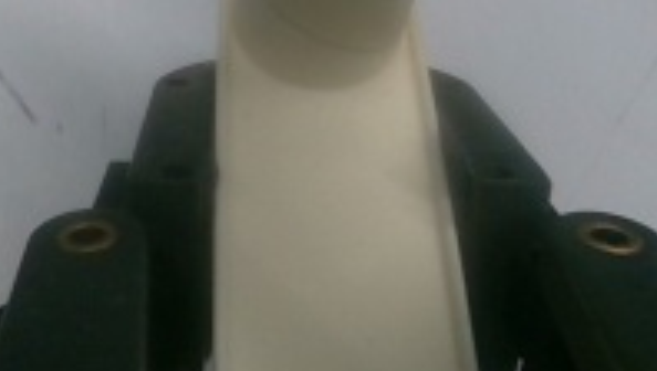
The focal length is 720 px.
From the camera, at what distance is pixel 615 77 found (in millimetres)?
255

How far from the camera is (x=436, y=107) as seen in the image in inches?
3.74

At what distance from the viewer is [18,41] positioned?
7.33 inches

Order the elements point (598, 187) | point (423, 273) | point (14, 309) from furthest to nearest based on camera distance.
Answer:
point (598, 187), point (423, 273), point (14, 309)

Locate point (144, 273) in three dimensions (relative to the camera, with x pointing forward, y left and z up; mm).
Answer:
(67, 17, -8)

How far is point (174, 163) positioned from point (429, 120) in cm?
3.2

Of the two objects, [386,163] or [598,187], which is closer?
[386,163]

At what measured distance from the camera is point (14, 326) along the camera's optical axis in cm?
5.9

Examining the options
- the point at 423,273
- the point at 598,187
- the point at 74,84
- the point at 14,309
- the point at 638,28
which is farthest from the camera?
the point at 638,28

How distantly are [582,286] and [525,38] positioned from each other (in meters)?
0.20

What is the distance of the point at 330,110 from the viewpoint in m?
0.09

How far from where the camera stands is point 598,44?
260mm

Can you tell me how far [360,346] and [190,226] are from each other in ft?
0.07

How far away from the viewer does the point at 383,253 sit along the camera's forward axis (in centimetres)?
8.2

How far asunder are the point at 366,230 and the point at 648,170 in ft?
0.60

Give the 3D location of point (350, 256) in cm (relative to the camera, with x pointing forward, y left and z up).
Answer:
(8.2, -0.2, -0.8)

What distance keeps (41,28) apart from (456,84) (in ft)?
0.44

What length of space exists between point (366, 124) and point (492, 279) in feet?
0.08

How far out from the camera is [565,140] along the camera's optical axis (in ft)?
0.77

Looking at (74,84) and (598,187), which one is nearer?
(74,84)

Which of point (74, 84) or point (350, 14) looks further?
point (74, 84)

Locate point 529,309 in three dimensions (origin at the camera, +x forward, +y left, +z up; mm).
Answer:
(80, -21, -13)

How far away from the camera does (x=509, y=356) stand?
3.32 inches
